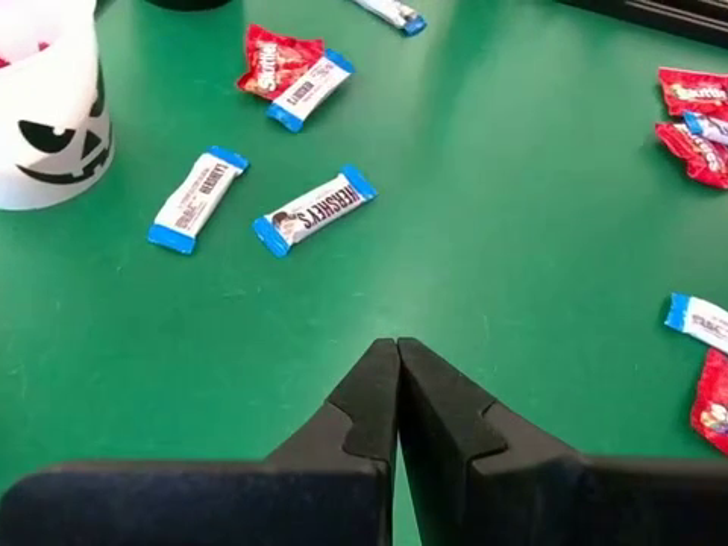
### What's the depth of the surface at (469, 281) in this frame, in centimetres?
about 35.4 cm

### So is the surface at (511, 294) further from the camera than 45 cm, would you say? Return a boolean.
false

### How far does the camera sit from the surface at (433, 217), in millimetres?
about 379 mm

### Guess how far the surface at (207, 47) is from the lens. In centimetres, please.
about 44.1 cm

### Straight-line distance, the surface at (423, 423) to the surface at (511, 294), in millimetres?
about 290 mm

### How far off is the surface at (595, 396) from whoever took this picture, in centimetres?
about 32.2 cm

